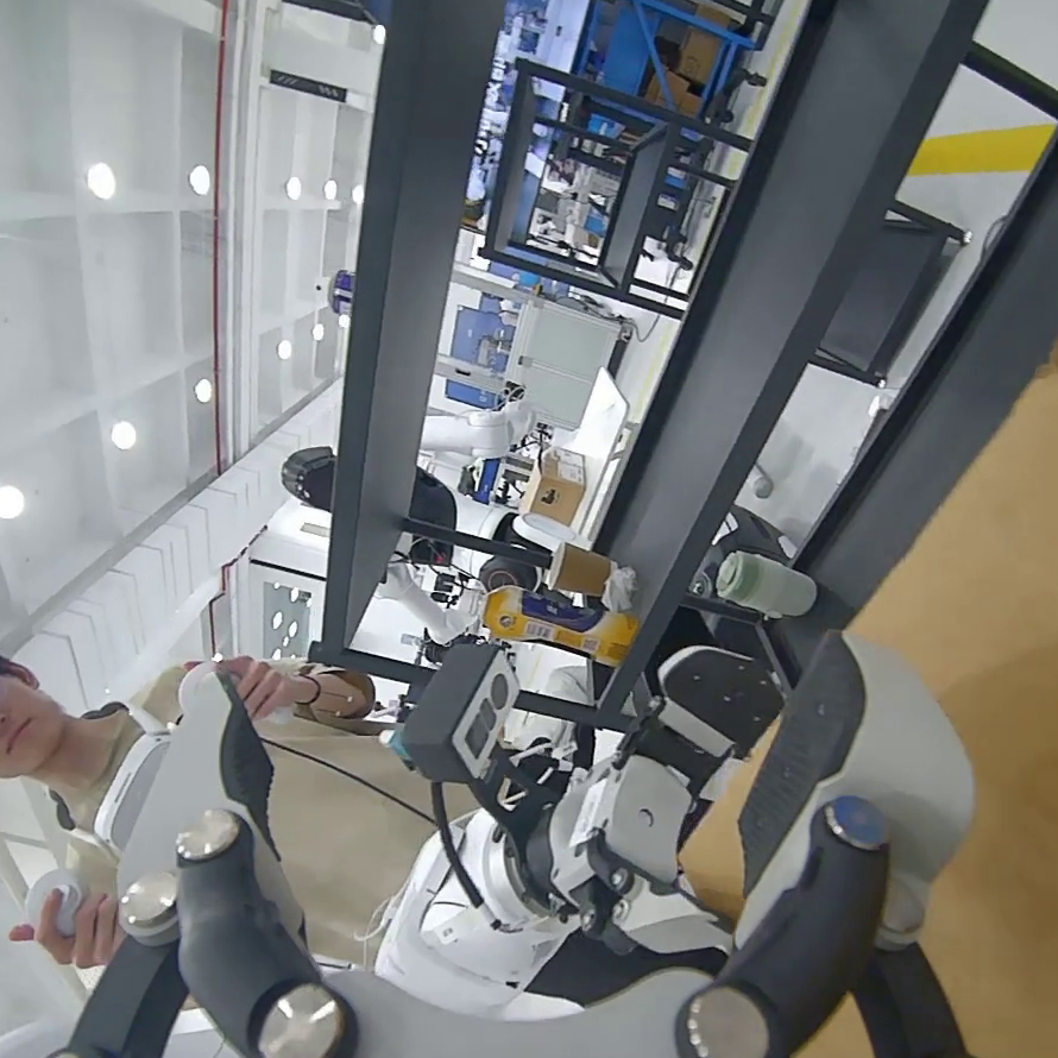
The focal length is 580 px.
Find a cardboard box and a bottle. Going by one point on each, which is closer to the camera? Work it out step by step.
Cardboard box: at (558, 485), depth: about 162.5 cm
Bottle: at (516, 612), depth: about 64.3 cm
Comparison: 64.3 < 162.5
Closer: bottle
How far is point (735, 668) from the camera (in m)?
0.263
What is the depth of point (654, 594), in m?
0.597
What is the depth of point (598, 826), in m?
0.258
